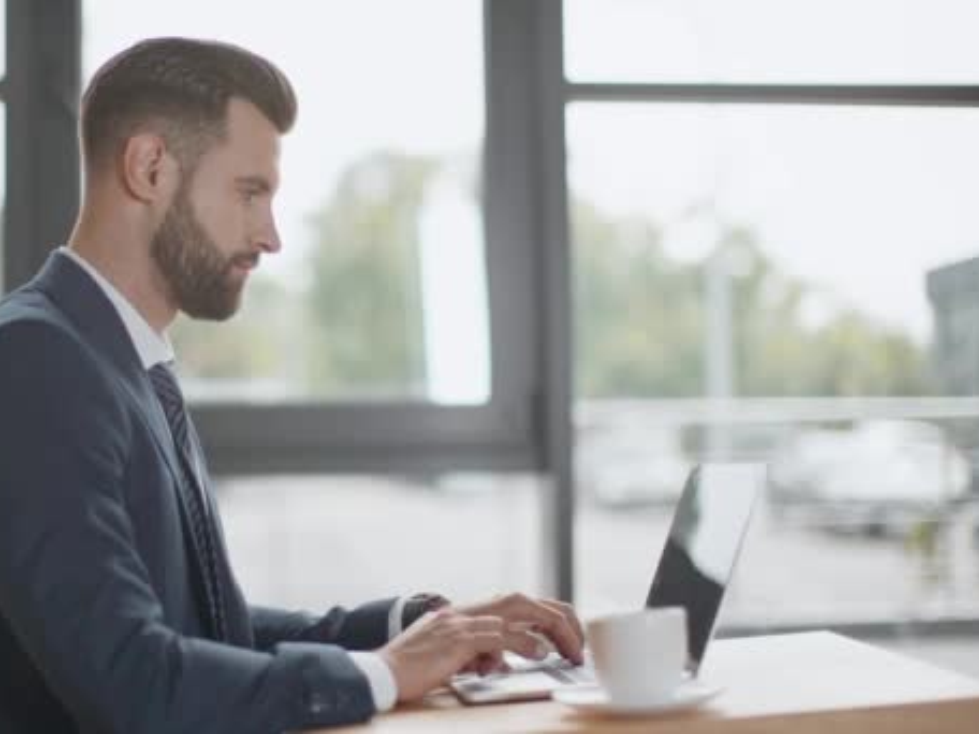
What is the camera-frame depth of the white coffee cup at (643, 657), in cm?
101.3
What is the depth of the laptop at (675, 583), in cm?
122.0
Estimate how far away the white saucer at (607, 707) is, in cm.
103.5
